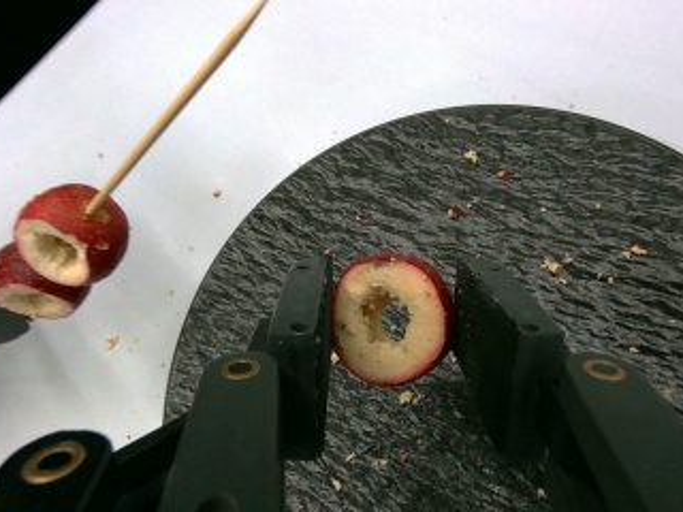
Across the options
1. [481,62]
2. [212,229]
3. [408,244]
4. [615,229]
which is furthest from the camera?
[212,229]

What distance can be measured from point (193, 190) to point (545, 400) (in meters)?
0.22

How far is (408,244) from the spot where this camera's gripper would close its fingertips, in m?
0.07

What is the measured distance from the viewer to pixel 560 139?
162mm

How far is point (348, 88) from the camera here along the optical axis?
24.0cm

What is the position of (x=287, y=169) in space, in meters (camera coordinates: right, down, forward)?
(-0.027, -0.043, 0.234)

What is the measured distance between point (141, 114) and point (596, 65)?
0.858 feet

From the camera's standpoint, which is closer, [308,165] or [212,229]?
[308,165]

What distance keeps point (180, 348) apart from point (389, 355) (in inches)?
5.03

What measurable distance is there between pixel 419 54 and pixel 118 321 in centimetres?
20.3

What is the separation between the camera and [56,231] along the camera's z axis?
0.14 m

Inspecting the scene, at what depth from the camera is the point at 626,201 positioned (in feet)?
0.49

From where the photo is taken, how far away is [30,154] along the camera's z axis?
1.097 feet

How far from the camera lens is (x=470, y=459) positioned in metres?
0.14

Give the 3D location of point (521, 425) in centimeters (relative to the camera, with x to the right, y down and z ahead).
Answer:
(2.8, 2.7, 7.2)

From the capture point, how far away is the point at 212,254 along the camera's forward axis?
23.1 cm

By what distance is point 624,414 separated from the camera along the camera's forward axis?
55 mm

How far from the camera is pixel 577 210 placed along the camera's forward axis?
0.16 m

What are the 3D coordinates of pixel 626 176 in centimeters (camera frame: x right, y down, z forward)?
(9.4, -2.7, 15.0)

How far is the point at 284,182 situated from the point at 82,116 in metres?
0.21

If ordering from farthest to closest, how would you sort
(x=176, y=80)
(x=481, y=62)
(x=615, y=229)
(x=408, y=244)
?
1. (x=176, y=80)
2. (x=481, y=62)
3. (x=408, y=244)
4. (x=615, y=229)

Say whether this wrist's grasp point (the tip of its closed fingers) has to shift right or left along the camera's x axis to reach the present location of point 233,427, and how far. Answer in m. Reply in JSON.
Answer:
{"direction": "left", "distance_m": 0.025}

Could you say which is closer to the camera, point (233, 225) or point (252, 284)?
point (252, 284)

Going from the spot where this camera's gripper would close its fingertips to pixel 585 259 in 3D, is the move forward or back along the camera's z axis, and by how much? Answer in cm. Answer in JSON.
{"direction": "forward", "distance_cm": 3.9}

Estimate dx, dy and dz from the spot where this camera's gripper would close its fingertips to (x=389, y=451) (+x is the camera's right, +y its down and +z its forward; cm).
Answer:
(0.4, 5.9, 4.2)

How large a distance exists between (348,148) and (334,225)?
0.109 feet

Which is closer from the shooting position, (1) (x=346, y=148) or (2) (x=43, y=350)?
(1) (x=346, y=148)
